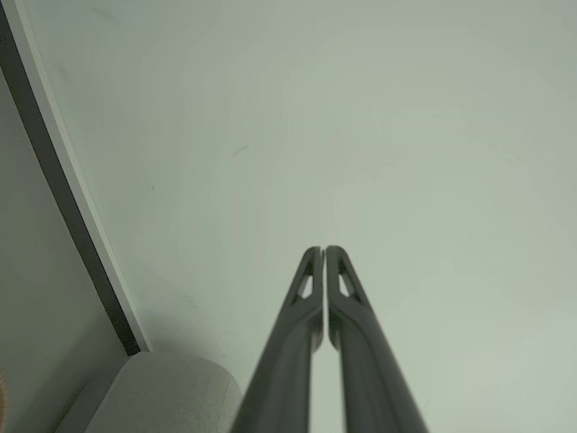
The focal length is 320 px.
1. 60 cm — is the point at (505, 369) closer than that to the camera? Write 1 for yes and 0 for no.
0
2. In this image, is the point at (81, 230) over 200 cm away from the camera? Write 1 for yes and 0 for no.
0
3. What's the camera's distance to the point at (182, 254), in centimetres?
69.0
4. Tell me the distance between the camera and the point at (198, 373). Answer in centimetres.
66.7
